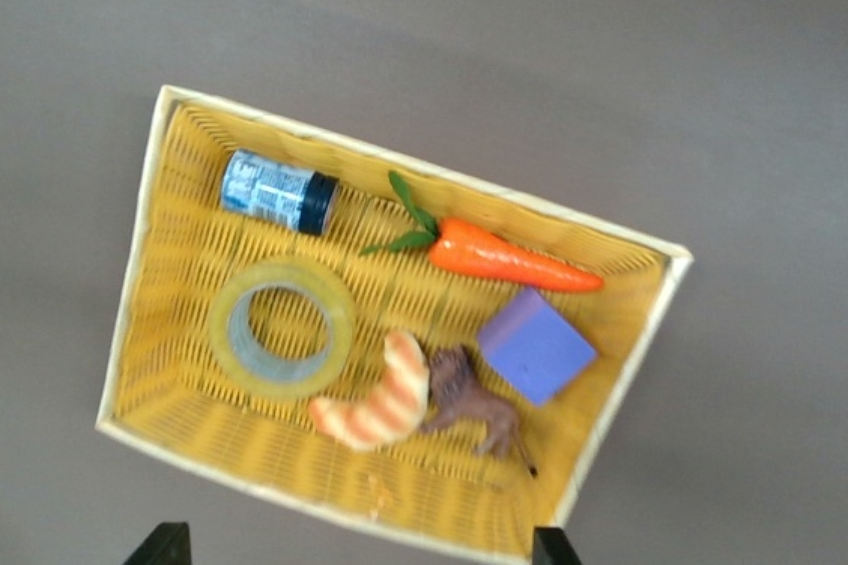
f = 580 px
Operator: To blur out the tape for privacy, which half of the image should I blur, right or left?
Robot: left
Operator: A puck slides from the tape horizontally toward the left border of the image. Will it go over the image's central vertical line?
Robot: no
